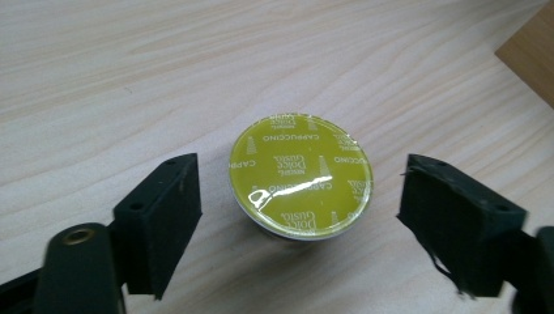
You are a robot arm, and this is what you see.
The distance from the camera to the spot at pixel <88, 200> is 12.5 cm.
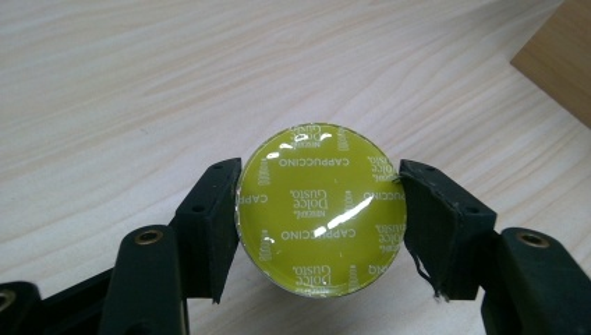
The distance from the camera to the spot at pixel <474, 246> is 7.0 cm.
